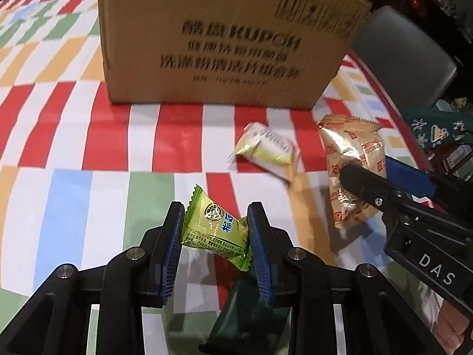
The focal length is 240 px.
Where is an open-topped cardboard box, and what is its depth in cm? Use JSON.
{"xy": [219, 39], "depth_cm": 18.2}
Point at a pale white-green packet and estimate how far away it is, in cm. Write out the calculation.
Position in the image: (267, 150)
Edge pixels: (241, 137), (298, 164)
Apparent size = √((298 - 241)² + (164 - 137)²) = 63 px
Physical size ≈ 5.5 cm
Depth = focal length × physical size / apparent size = 240 × 5.5 / 63 = 21.0 cm
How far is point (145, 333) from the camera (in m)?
0.120
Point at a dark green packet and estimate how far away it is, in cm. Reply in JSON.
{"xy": [246, 328], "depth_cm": 12.6}
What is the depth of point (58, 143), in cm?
19.0
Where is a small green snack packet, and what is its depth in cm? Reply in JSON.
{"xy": [215, 230], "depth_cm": 11.0}
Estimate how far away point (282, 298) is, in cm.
6.1
